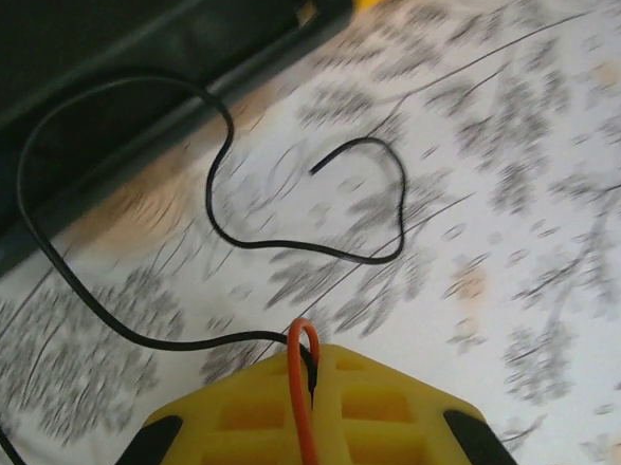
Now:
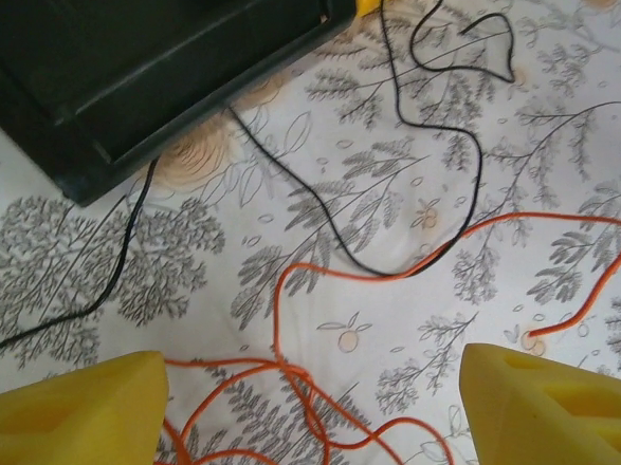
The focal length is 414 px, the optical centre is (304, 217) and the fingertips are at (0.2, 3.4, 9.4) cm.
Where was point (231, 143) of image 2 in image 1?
[195, 190]
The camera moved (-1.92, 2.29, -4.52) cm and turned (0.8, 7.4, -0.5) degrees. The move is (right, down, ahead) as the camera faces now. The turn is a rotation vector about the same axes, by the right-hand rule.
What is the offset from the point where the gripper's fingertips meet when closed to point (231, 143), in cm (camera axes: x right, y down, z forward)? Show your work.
Same point in image 1: (195, 190)
Lens distortion: small
With the camera's turn undone = (195, 190) rotated by (-0.8, -7.4, 0.5) degrees = (136, 194)
Disparity in x = 136 - 231 = -95 px
Pixels from centre = 136 - 304 = -168 px
Depth = (focal length × move right - pixels from centre × move ahead) / disparity = (414 × (-1.92) - (-168) × (-4.52)) / (-95) = (-794.88 - 759.36) / (-95) = -1554.24 / (-95) = 16.4 cm
Right of the camera = (x - centre x) × depth / focal length = (231 - 304) × 16.4 / 414 = -2.9 cm
Down from the camera = (y - centre y) × depth / focal length = (143 - 217) × 16.4 / 414 = -2.9 cm
From the fingertips = (right, down, depth) - fingertips = (-2.9, -2.9, 16.4) - (0.2, 3.4, 9.4) = (-3.1, -6.3, 7.0) cm
Between the fingers? no
